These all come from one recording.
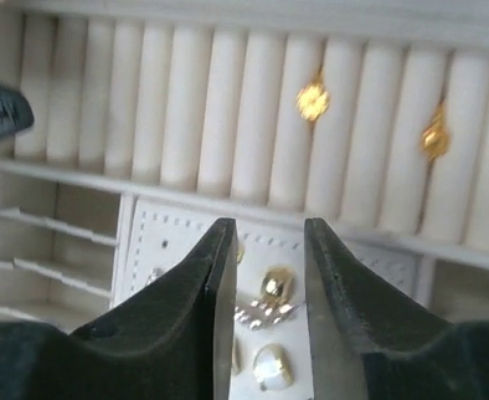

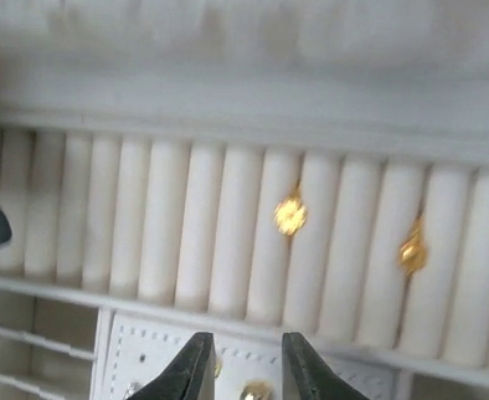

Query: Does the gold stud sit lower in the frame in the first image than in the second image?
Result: no
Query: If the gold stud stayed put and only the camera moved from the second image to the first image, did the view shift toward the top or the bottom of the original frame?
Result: the bottom
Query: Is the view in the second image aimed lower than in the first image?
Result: no
